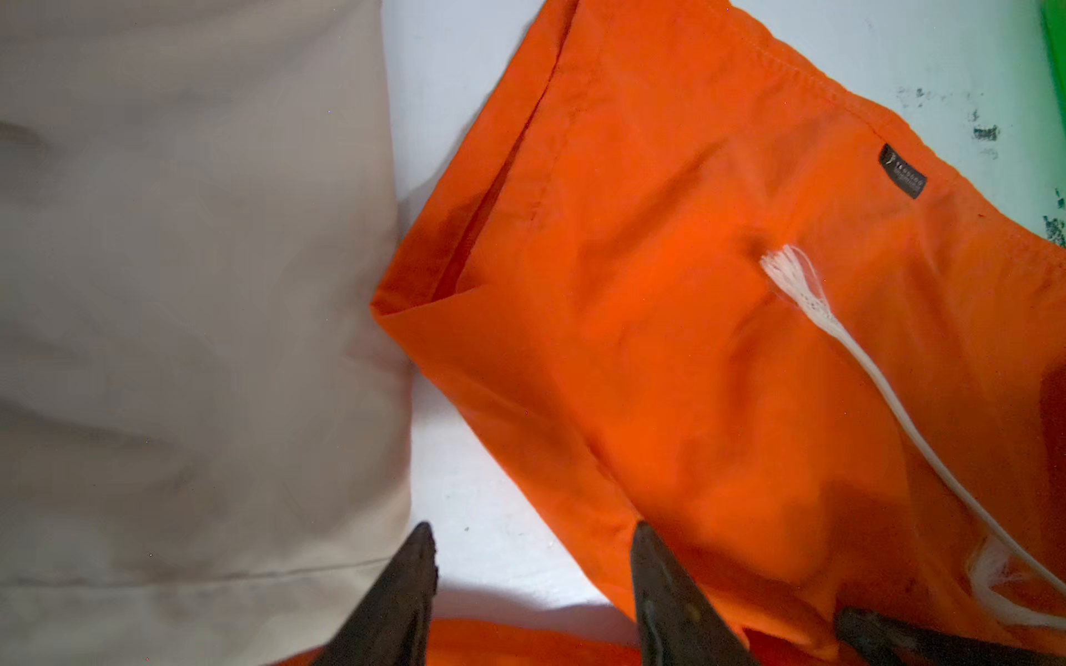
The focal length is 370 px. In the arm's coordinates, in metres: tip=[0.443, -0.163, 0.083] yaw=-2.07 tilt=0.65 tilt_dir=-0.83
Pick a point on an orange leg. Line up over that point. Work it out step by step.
Orange leg: at (692, 346)
Spot straight below the gripper: (488, 476)
Error right in the image ≈ 0.094 m
Error up in the image ≈ 0.053 m
Image right, in the arm's axes = (cos(yaw), sin(yaw)) = (cos(-2.07), sin(-2.07)) = (-0.479, -0.878)
Image up, in the arm's axes = (-sin(yaw), cos(yaw)) = (0.878, -0.479)
Move = error right × image right + error up × image up = 0.094 × (-0.479, -0.878) + 0.053 × (0.878, -0.479) = (0.002, -0.108) m
Goal = tip + move = (0.443, -0.163) + (0.002, -0.108) = (0.445, -0.271) m
Length of the move = √(0.002² + (-0.108)²) = 0.108 m
Lined up before moving (within 0.02 m)? 0.108 ≥ 0.02, so no
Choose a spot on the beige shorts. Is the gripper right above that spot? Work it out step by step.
Beige shorts: at (172, 289)
Spot straight below the gripper: (488, 476)
Error right in the image ≈ -0.105 m
Error up in the image ≈ 0.066 m
Image right, in the arm's axes = (cos(yaw), sin(yaw)) = (cos(-2.07), sin(-2.07)) = (-0.479, -0.878)
Image up, in the arm's axes = (-sin(yaw), cos(yaw)) = (0.878, -0.479)
Move = error right × image right + error up × image up = -0.105 × (-0.479, -0.878) + 0.066 × (0.878, -0.479) = (0.108, 0.061) m
Goal = tip + move = (0.443, -0.163) + (0.108, 0.061) = (0.551, -0.102) m
Length of the move = √(0.108² + 0.061²) = 0.124 m
Lined up (within 0.02 m)? 0.124 ≥ 0.02, so no
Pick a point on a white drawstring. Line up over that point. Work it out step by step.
White drawstring: at (899, 412)
Spot straight below the gripper: (488, 476)
Error right in the image ≈ 0.224 m
Error up in the image ≈ 0.021 m
Image right, in the arm's axes = (cos(yaw), sin(yaw)) = (cos(-2.07), sin(-2.07)) = (-0.479, -0.878)
Image up, in the arm's axes = (-sin(yaw), cos(yaw)) = (0.878, -0.479)
Move = error right × image right + error up × image up = 0.224 × (-0.479, -0.878) + 0.021 × (0.878, -0.479) = (-0.089, -0.207) m
Goal = tip + move = (0.443, -0.163) + (-0.089, -0.207) = (0.354, -0.370) m
Length of the move = √((-0.089)² + (-0.207)²) = 0.225 m
Lined up before moving (within 0.02 m)? 0.225 ≥ 0.02, so no
